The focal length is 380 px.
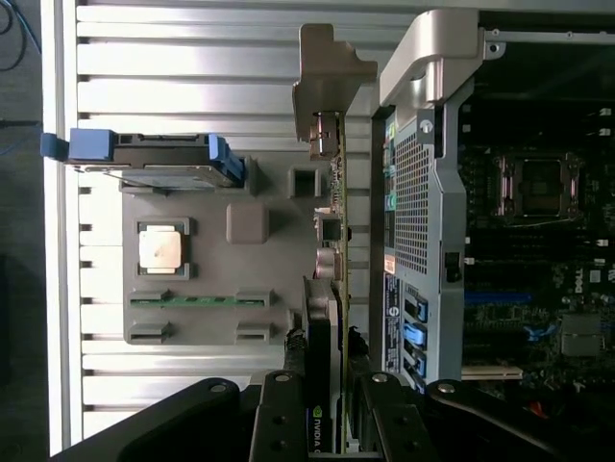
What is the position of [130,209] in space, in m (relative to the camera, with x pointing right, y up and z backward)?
(-0.188, 0.028, -0.401)

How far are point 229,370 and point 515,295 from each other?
321 mm

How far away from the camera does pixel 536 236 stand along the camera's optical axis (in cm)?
40.1

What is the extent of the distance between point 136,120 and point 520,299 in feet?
1.496

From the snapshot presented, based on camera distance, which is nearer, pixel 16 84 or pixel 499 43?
pixel 499 43

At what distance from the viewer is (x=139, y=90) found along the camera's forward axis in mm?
406

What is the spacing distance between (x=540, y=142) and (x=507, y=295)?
16.6 centimetres

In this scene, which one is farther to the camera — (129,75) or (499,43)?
(129,75)

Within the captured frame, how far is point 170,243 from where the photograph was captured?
0.388 m

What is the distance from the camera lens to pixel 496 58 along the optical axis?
0.820ft

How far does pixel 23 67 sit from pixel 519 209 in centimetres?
175.6

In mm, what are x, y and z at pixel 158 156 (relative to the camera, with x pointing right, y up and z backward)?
(-100, 53, -255)

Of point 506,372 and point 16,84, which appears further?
point 16,84

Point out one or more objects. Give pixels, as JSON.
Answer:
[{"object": "silver end bracket", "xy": [332, 67]}]

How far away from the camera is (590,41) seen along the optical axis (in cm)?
25.1

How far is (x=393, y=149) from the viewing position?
14.44 inches

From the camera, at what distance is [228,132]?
0.410 meters

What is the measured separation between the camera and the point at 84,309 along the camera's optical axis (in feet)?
1.350
